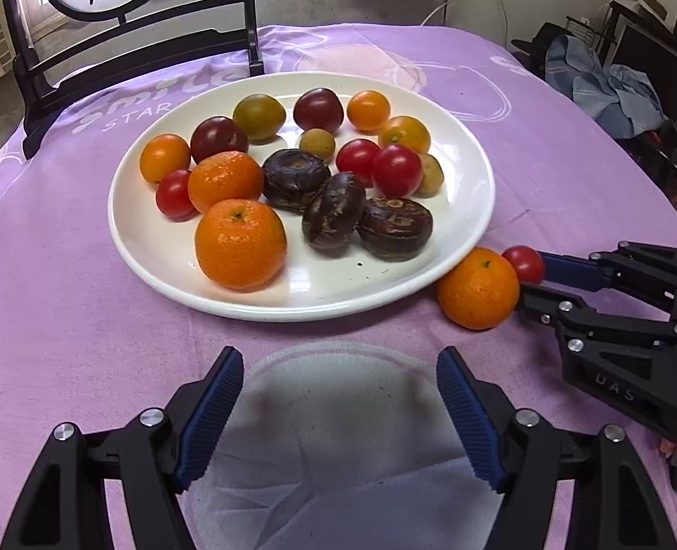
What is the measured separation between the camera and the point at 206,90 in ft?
1.006

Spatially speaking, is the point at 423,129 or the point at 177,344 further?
the point at 423,129

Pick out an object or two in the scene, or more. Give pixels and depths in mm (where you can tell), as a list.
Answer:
- red tomato (522, 262): 162 mm
- white plate (290, 302)

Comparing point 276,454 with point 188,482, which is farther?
point 276,454

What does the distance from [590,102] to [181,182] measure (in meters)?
1.057

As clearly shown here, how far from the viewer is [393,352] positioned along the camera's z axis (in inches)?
6.13

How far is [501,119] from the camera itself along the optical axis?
286 millimetres

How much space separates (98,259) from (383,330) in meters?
0.191

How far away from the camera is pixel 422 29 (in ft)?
1.475

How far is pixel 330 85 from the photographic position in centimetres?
27.0

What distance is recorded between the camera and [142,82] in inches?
13.48

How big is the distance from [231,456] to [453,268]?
0.448 ft

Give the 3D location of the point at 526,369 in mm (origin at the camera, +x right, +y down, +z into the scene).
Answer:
(101, 51, 150)

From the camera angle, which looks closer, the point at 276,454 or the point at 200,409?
the point at 200,409

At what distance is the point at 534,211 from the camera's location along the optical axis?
215mm

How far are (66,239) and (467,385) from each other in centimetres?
27.6

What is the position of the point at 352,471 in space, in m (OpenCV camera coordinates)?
(0.006, 0.086, 0.124)

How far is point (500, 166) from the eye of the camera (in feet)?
0.794
